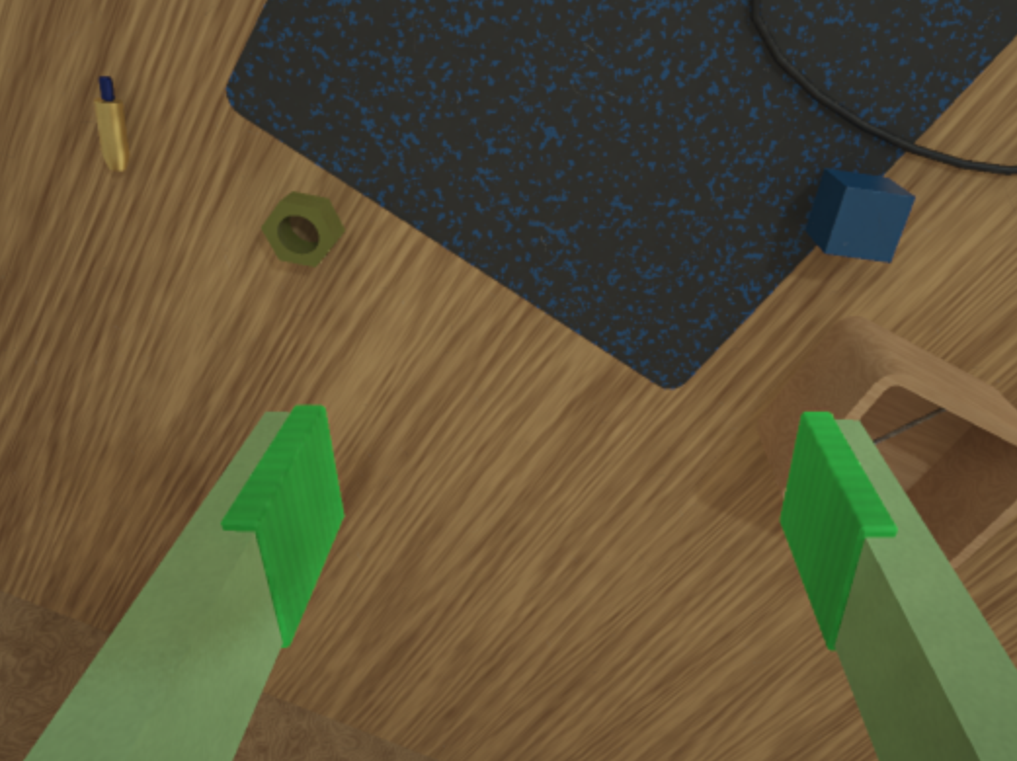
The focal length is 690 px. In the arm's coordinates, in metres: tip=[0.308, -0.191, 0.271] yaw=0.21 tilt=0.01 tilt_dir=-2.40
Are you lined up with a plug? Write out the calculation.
Plug: at (112, 125)
Where the gripper would land: (575, 137)
Error right in the image ≈ -0.220 m
Error up in the image ≈ 0.002 m
Image right, in the arm's axes = (cos(yaw), sin(yaw)) = (cos(0.21), sin(0.21)) = (0.978, 0.208)
Image up, in the arm's axes = (-sin(yaw), cos(yaw)) = (-0.208, 0.978)
Move = error right · image right + error up · image up = -0.220 · (0.978, 0.208) + 0.002 · (-0.208, 0.978) = (-0.216, -0.044) m
Target = tip + move = (0.308, -0.191) + (-0.216, -0.044) = (0.092, -0.235) m
Length of the move = √((-0.216)² + (-0.044)²) = 0.220 m
Lined up (within 0.02 m)? 0.220 ≥ 0.02, so no
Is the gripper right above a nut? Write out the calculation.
Nut: at (295, 244)
Where the gripper would land: (575, 137)
Error right in the image ≈ -0.144 m
Error up in the image ≈ -0.057 m
Image right, in the arm's axes = (cos(yaw), sin(yaw)) = (cos(0.21), sin(0.21)) = (0.978, 0.208)
Image up, in the arm's axes = (-sin(yaw), cos(yaw)) = (-0.208, 0.978)
Move = error right · image right + error up · image up = -0.144 · (0.978, 0.208) + (-0.057) · (-0.208, 0.978) = (-0.129, -0.086) m
Target = tip + move = (0.308, -0.191) + (-0.129, -0.086) = (0.179, -0.277) m
Length of the move = √((-0.129)² + (-0.086)²) = 0.155 m
Lined up (within 0.02 m)? 0.155 ≥ 0.02, so no
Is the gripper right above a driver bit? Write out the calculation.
Driver bit: at (908, 426)
Where the gripper would land: (575, 137)
Error right in the image ≈ 0.203 m
Error up in the image ≈ -0.167 m
Image right, in the arm's axes = (cos(yaw), sin(yaw)) = (cos(0.21), sin(0.21)) = (0.978, 0.208)
Image up, in the arm's axes = (-sin(yaw), cos(yaw)) = (-0.208, 0.978)
Move = error right · image right + error up · image up = 0.203 · (0.978, 0.208) + (-0.167) · (-0.208, 0.978) = (0.233, -0.121) m
Target = tip + move = (0.308, -0.191) + (0.233, -0.121) = (0.541, -0.312) m
Length of the move = √(0.233² + (-0.121)²) = 0.263 m
Lined up (within 0.02 m)? 0.263 ≥ 0.02, so no
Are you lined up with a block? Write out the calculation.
Block: at (859, 215)
Where the gripper would land: (575, 137)
Error right in the image ≈ 0.134 m
Error up in the image ≈ -0.027 m
Image right, in the arm's axes = (cos(yaw), sin(yaw)) = (cos(0.21), sin(0.21)) = (0.978, 0.208)
Image up, in the arm's axes = (-sin(yaw), cos(yaw)) = (-0.208, 0.978)
Move = error right · image right + error up · image up = 0.134 · (0.978, 0.208) + (-0.027) · (-0.208, 0.978) = (0.137, 0.001) m
Target = tip + move = (0.308, -0.191) + (0.137, 0.001) = (0.445, -0.190) m
Length of the move = √(0.137² + 0.001²) = 0.137 m
Lined up (within 0.02 m)? 0.137 ≥ 0.02, so no
